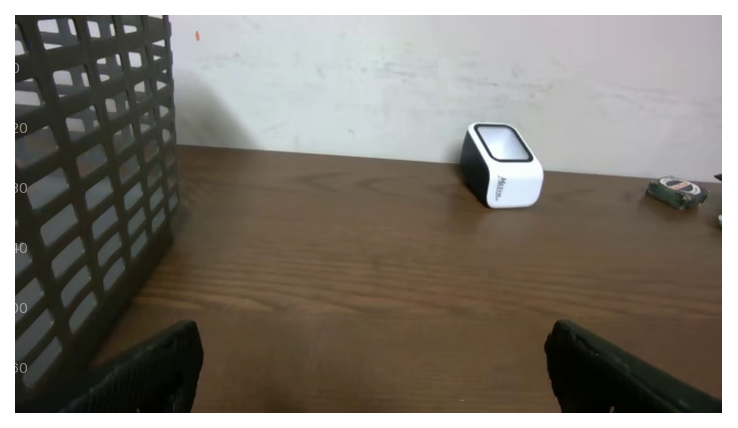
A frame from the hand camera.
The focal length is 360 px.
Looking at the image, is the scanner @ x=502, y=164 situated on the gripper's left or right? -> right
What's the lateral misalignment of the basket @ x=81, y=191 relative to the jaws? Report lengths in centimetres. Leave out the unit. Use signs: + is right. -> -17.3
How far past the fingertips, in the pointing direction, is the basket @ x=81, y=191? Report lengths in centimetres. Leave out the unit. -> 12.5
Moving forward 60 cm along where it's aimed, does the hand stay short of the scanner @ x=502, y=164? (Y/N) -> N.
